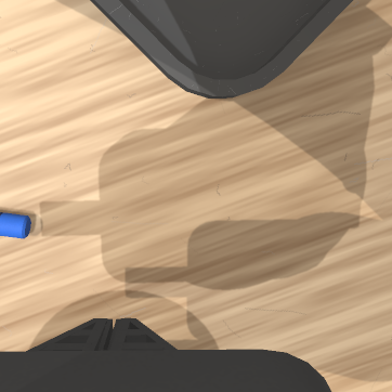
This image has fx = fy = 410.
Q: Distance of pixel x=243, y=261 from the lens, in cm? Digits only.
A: 19.3
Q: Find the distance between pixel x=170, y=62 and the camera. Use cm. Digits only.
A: 15.8
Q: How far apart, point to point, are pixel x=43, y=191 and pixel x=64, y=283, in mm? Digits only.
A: 44
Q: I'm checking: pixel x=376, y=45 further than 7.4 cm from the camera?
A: Yes.
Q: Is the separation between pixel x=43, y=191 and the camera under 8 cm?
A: No.
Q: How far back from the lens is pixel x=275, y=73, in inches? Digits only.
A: 6.4
